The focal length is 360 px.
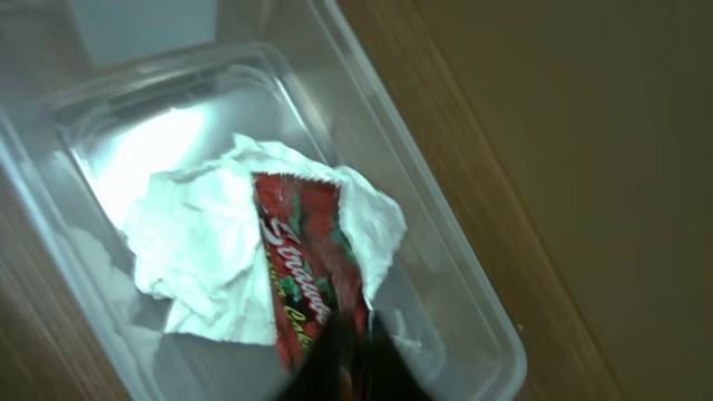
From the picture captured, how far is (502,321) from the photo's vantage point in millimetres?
234

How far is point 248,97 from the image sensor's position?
0.307 meters

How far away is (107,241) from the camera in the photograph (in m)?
0.242

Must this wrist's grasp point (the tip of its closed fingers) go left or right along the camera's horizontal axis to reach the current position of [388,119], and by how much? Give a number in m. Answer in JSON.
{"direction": "right", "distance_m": 0.022}

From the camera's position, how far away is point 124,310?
237 millimetres

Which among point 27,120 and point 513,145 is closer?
point 27,120

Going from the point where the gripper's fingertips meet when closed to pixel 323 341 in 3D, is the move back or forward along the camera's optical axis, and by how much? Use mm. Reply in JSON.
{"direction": "back", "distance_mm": 21}

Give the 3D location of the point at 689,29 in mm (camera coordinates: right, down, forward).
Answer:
(223, -116, 241)

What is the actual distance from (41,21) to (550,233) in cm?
48.6

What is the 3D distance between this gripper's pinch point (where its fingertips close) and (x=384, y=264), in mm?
195

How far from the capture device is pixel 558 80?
31.9 cm

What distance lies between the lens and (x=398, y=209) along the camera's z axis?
0.840 feet

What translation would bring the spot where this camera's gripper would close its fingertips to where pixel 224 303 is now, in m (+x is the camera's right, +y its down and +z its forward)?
(-0.087, 0.034, 0.143)

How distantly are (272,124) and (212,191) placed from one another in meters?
0.088

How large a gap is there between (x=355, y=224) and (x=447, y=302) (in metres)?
0.092

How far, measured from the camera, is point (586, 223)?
35.7 cm

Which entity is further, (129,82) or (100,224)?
(129,82)

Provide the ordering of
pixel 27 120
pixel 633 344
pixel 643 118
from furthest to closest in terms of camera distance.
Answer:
pixel 633 344 > pixel 643 118 > pixel 27 120

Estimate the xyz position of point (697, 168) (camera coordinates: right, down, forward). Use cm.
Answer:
(25.7, -2.5, 27.0)

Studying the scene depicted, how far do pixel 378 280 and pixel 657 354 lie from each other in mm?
303

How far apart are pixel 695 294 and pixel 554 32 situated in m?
0.255

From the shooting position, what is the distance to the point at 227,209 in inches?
9.91

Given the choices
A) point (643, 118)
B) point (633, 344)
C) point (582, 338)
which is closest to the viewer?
point (643, 118)

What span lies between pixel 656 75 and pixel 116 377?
0.429 m

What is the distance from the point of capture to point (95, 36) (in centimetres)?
26.1

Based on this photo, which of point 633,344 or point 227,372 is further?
point 633,344

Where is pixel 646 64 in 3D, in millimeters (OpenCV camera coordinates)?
(215, -103, 266)
